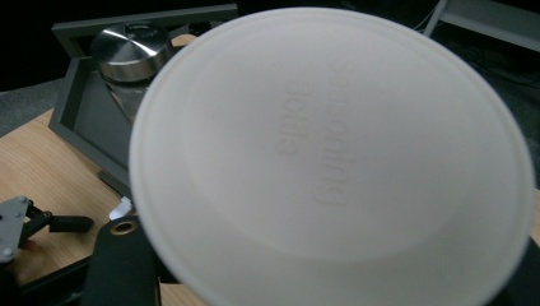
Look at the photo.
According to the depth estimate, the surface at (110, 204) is 0.36 meters from the camera.
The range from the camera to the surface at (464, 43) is 1.89 meters.
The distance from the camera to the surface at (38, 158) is 0.41 meters.
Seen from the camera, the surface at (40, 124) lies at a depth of 0.45 meters.
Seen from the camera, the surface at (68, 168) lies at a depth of 0.40 meters.
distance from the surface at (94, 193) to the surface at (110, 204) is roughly 0.03 meters
